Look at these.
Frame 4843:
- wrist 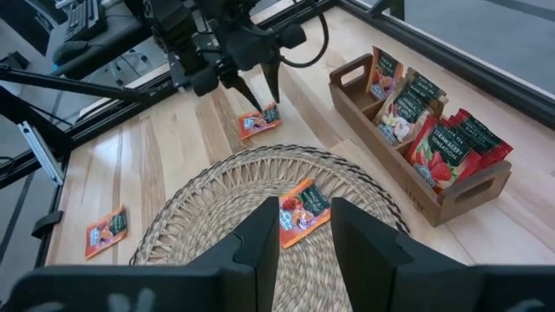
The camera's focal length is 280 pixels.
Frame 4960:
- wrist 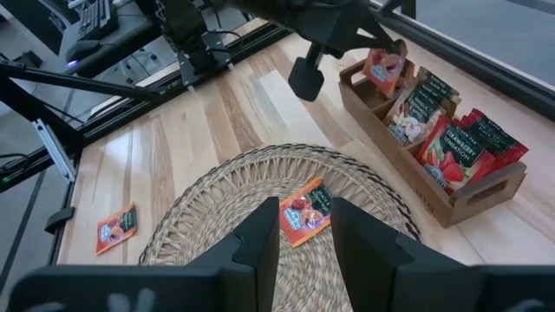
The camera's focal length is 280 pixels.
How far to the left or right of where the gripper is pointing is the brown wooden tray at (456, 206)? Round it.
right 16 cm

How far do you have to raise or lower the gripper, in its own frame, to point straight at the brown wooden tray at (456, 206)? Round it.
down 8 cm

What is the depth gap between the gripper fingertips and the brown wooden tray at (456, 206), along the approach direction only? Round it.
~13 cm

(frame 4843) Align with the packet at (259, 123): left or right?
left

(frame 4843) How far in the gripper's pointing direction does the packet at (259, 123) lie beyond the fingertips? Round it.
~39 cm

